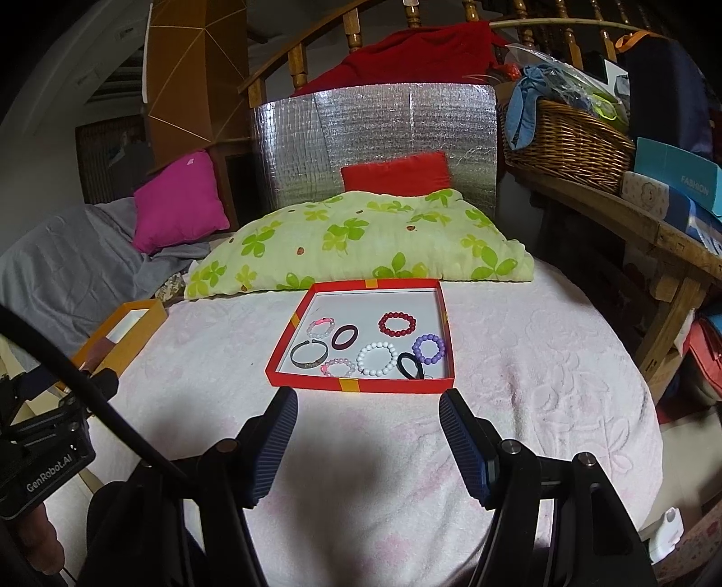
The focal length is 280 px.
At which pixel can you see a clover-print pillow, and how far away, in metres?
(361, 239), 0.603 metres

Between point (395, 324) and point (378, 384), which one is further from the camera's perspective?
point (395, 324)

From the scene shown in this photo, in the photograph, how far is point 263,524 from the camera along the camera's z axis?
0.746 feet

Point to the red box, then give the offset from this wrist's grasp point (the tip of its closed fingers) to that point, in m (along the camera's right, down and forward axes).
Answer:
(361, 385), offset (-0.007, 0.054, 0.232)

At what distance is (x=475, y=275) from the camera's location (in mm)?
579

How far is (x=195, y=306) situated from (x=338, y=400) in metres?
0.525

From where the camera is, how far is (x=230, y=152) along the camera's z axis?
897 mm

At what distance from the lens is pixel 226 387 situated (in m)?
0.399

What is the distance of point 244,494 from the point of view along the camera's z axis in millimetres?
63

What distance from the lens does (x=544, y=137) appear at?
503mm

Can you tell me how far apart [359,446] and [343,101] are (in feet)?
3.735

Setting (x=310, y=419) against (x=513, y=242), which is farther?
(x=513, y=242)

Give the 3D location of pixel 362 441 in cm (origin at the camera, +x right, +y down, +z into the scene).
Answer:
(-0.5, 14.9, 31.1)

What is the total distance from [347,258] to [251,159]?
2.884 feet

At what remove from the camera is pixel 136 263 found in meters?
0.674

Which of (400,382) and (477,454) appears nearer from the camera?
(477,454)

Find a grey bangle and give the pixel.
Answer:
[309,355]

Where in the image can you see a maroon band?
(344, 337)

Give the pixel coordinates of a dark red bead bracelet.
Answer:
[397, 324]

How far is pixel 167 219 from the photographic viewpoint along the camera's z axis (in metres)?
0.742

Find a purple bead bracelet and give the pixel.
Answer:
(429, 349)

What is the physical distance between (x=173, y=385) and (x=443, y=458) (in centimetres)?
45.8

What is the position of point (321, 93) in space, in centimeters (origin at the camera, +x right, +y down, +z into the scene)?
(-17.7, -89.2, 82.7)
